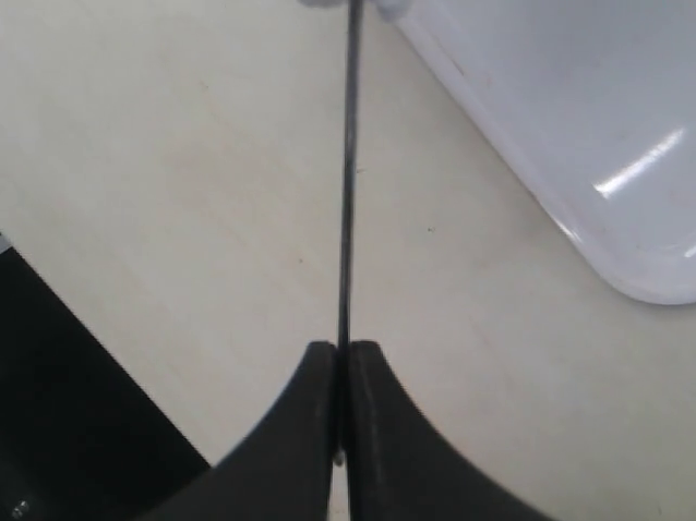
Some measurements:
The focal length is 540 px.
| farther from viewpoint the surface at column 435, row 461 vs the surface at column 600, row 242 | surface at column 600, row 242 |
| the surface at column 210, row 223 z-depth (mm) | 251 |
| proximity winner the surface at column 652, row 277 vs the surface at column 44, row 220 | surface at column 652, row 277 |
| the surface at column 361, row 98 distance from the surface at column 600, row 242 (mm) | 112 |
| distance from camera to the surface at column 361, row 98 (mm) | 225 |
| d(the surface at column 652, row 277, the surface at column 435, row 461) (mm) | 174 |
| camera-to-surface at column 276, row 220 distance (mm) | 244 |
